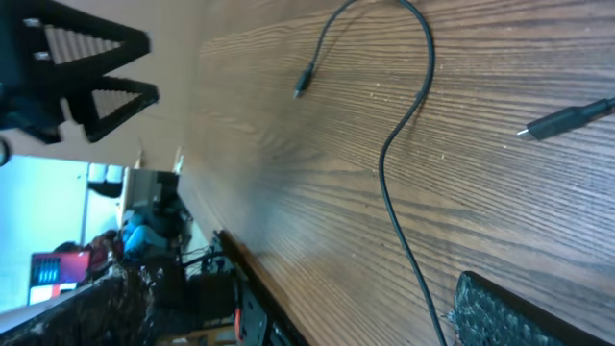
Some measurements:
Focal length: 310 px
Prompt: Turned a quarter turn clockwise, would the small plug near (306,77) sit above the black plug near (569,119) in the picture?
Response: yes

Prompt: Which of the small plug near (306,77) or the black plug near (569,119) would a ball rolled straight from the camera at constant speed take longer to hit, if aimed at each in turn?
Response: the small plug

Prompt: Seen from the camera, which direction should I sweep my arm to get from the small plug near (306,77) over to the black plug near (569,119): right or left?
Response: right

